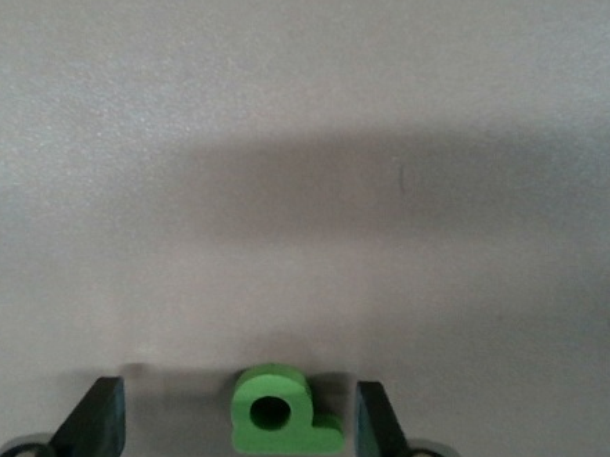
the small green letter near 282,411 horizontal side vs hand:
Right.
